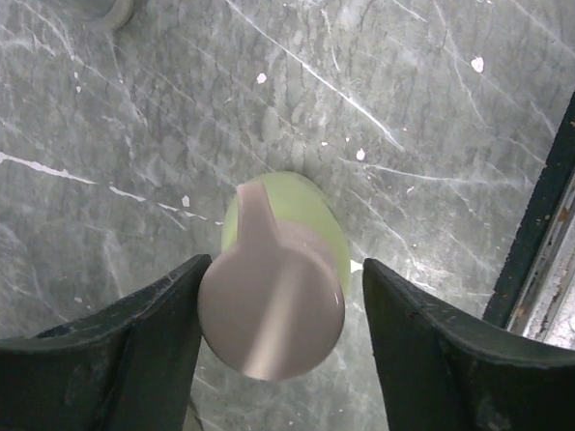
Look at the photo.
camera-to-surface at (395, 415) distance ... 5 in
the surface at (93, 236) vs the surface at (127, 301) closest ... the surface at (127, 301)
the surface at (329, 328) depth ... 5 in
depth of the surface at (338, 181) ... 12 in
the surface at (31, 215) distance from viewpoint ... 12 in
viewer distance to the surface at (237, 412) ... 13 in
